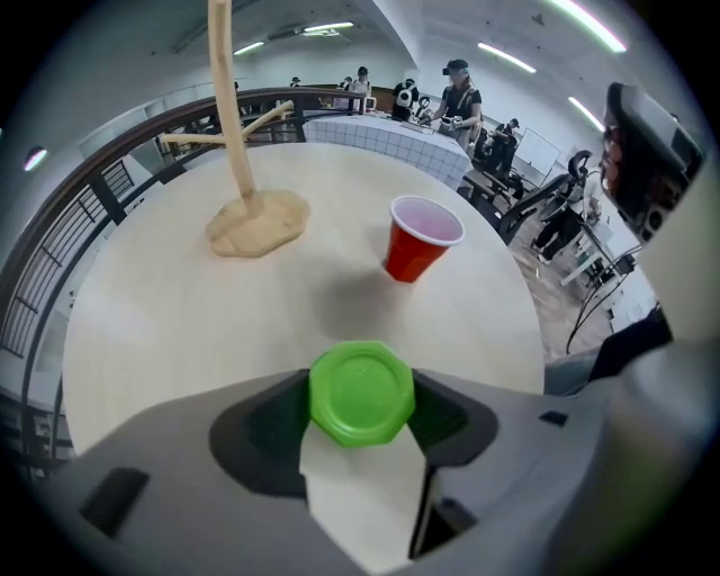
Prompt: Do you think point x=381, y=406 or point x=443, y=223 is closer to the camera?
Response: point x=381, y=406

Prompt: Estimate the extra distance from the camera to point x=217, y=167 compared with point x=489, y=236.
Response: 0.076 m

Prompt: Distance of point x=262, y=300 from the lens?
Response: 0.163 m

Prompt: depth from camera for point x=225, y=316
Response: 0.148 m

